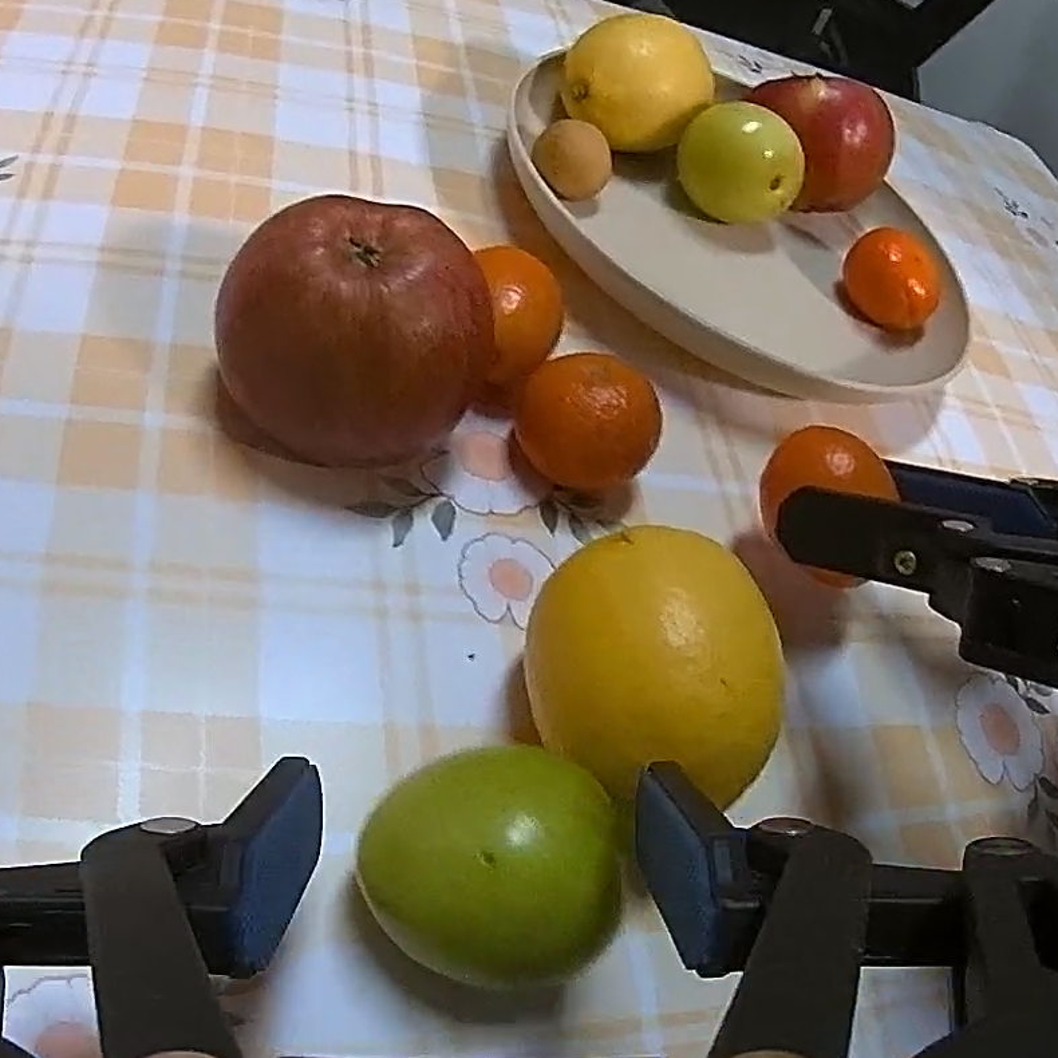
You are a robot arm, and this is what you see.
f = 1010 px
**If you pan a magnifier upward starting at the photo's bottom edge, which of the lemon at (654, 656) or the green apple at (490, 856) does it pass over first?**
The green apple

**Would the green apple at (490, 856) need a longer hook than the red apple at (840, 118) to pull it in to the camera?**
No

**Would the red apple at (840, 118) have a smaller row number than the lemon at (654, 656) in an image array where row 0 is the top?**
Yes

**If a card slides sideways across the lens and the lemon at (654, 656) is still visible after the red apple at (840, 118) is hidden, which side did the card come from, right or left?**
Right

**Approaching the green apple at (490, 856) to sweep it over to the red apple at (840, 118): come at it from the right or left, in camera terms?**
Left

